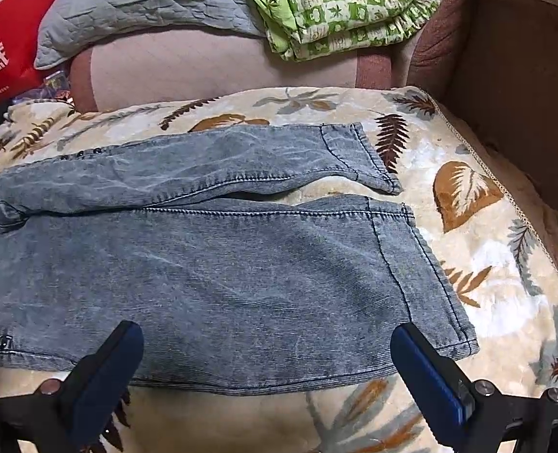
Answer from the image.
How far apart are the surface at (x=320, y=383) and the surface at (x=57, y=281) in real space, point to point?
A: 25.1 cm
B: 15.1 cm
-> A
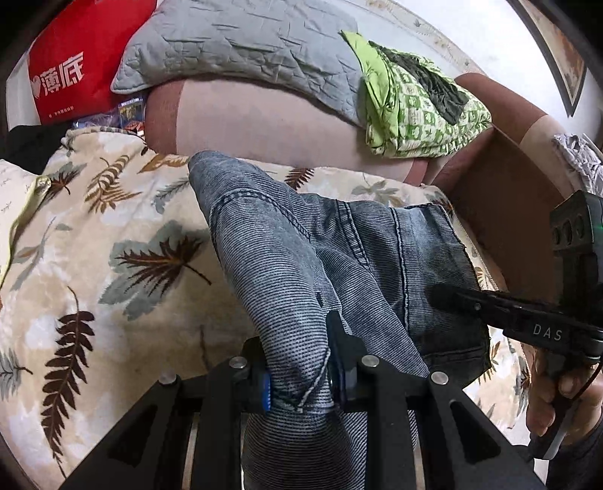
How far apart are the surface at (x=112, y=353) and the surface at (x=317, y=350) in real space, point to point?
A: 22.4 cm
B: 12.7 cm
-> A
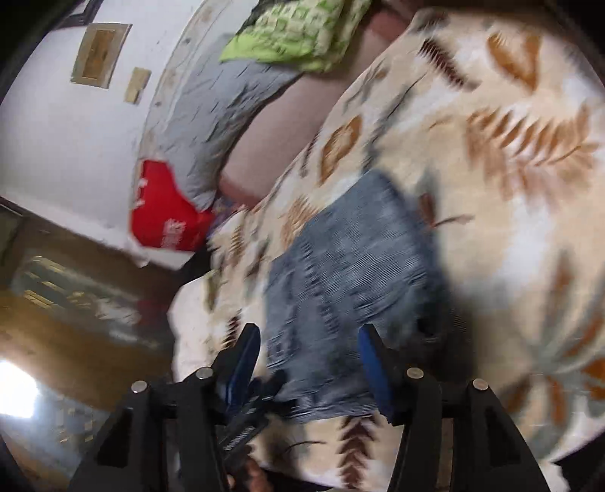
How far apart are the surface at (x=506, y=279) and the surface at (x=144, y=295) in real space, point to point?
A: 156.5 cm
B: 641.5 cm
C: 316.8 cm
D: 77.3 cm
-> A
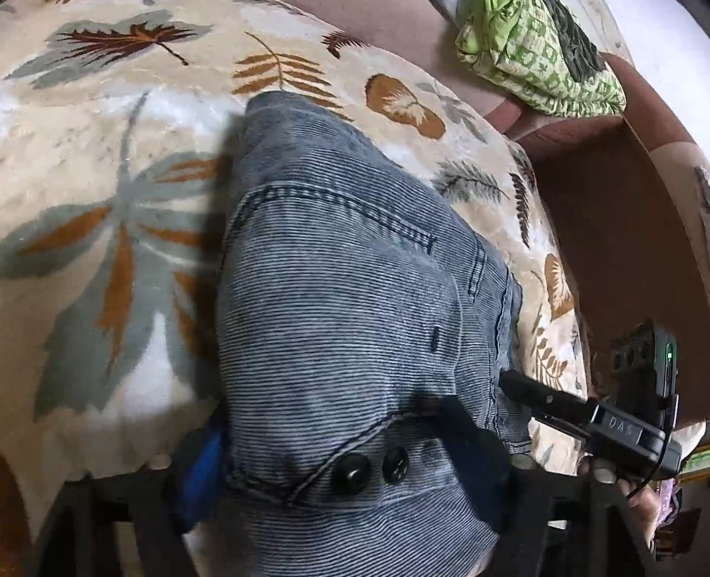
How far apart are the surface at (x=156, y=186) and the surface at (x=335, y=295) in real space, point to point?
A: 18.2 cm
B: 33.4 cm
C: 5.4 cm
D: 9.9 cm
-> D
